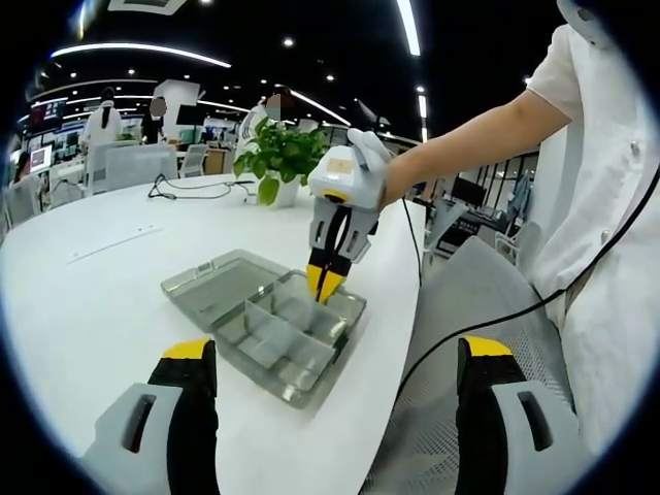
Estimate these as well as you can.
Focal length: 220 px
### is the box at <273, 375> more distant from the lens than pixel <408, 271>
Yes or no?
no

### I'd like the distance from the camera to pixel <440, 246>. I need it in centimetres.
280.2 centimetres

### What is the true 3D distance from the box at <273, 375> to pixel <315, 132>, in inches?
28.0 inches

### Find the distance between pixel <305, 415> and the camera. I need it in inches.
6.2 inches

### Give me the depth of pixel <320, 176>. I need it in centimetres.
19.3 centimetres

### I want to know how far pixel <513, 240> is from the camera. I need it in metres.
1.900 metres

